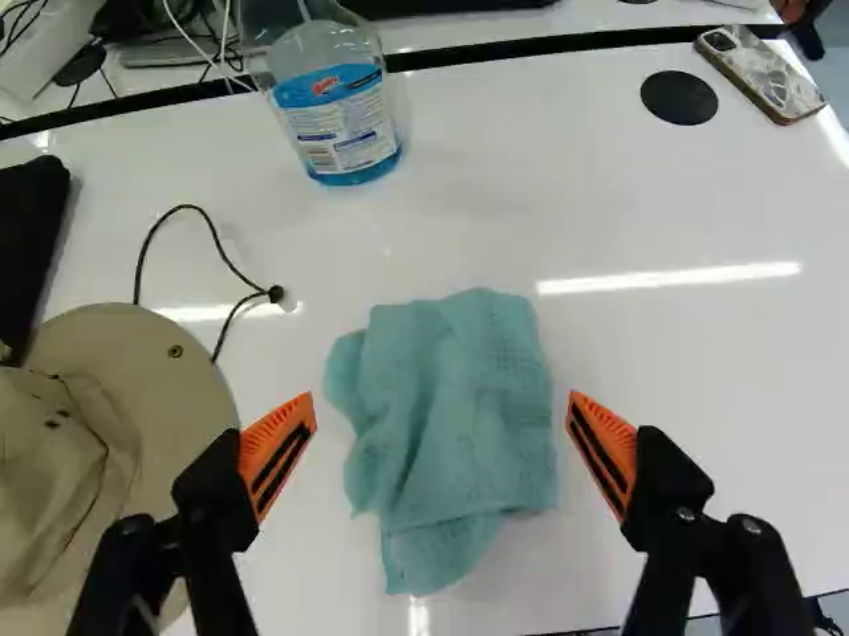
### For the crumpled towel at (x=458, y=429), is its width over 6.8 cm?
Yes

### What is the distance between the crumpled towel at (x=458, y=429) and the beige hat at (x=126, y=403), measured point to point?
30.5 cm

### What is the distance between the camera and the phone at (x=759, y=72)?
36.6 cm

